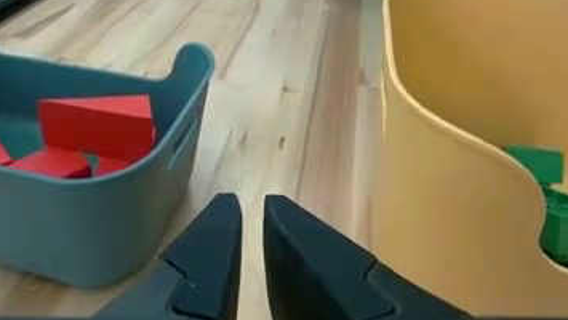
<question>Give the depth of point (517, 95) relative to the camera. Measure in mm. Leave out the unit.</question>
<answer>345</answer>
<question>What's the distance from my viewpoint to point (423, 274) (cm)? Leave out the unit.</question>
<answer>24</answer>
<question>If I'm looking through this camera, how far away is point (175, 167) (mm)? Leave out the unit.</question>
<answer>265</answer>
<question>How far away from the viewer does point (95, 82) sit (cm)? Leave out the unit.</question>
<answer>33</answer>
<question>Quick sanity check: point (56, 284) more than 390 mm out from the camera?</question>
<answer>nope</answer>
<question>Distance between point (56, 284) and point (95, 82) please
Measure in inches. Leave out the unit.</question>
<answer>5</answer>
